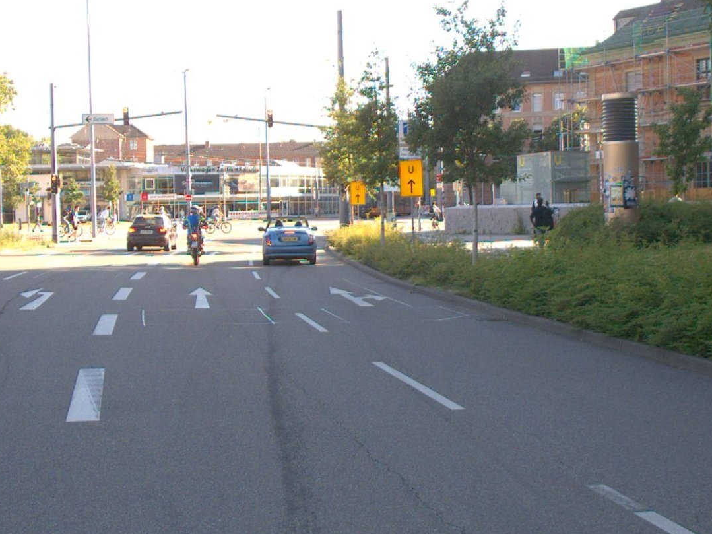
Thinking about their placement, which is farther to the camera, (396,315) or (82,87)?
(82,87)

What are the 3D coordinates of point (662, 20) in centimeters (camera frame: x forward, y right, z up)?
(6373, 1834, 1404)

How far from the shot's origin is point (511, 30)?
20.6 metres

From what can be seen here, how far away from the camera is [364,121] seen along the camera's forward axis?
31.8 m

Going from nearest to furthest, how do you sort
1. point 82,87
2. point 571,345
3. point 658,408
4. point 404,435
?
point 404,435
point 658,408
point 571,345
point 82,87

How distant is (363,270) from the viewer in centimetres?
2965

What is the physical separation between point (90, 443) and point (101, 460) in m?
0.65

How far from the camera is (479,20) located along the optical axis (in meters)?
20.8

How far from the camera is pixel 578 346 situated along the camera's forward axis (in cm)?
1279

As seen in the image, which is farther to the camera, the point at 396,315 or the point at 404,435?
the point at 396,315

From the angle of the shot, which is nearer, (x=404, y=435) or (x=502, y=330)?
(x=404, y=435)

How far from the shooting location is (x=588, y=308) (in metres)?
13.6

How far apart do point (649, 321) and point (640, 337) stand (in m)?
0.47

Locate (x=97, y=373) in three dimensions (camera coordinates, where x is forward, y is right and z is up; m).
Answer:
(10.54, -2.55, -1.01)

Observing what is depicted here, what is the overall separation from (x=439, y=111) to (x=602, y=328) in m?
7.52

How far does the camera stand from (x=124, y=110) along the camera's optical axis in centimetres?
5002

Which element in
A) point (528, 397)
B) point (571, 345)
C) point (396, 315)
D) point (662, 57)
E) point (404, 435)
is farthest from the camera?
point (662, 57)

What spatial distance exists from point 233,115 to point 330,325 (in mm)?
37104

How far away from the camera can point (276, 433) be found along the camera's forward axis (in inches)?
304

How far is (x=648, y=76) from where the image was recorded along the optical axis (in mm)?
67259

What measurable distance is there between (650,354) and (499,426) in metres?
4.47

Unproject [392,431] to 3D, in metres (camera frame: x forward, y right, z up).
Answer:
(7.76, 0.26, -1.13)

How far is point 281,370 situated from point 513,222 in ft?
138
